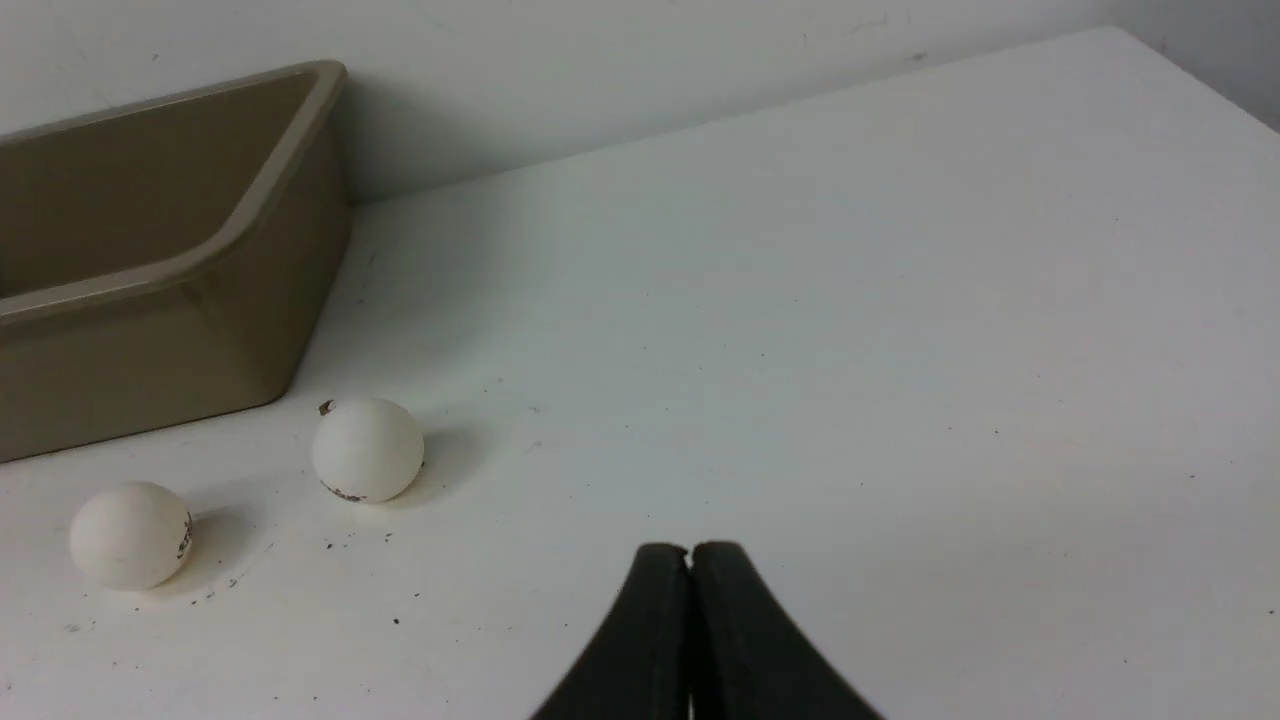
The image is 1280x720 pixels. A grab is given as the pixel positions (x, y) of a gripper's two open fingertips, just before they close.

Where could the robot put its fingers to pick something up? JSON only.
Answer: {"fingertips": [[278, 504], [473, 418]]}

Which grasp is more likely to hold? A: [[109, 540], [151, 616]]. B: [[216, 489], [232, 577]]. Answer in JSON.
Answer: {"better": "A", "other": "slips"}

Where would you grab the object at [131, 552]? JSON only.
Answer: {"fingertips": [[48, 604], [254, 529]]}

